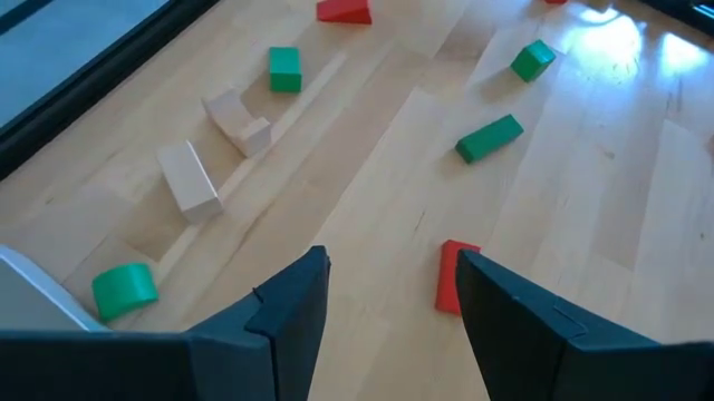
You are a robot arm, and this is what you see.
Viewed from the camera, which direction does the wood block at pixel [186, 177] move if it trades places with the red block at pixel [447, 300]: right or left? Right
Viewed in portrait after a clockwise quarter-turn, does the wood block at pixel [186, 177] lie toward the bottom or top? Top
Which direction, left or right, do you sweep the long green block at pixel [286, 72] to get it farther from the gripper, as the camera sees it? Left
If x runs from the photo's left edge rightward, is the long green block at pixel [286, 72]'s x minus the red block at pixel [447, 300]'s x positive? No
